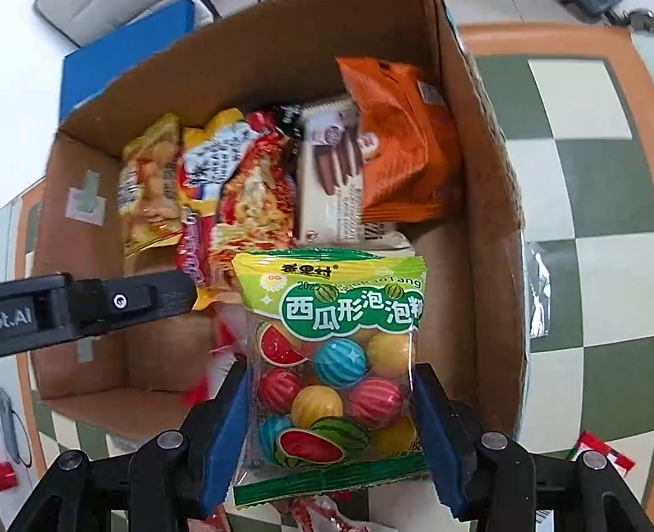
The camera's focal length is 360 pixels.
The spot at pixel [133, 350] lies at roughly 309 millimetres from the camera.
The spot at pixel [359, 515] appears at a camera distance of 231 millimetres.
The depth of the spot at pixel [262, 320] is 111 millimetres.
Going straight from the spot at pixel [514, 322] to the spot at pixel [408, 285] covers 48 millimetres.
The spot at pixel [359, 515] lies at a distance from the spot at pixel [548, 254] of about 242 millimetres.
